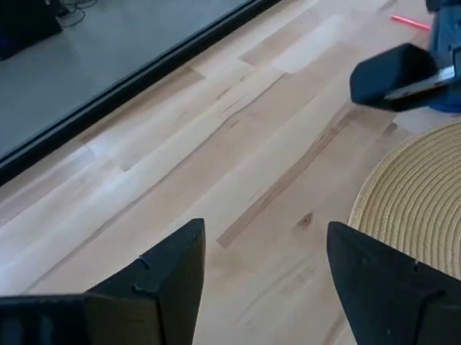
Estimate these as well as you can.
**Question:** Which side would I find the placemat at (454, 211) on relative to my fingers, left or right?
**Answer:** right

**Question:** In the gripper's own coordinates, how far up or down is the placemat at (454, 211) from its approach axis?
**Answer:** down by 6.5 cm

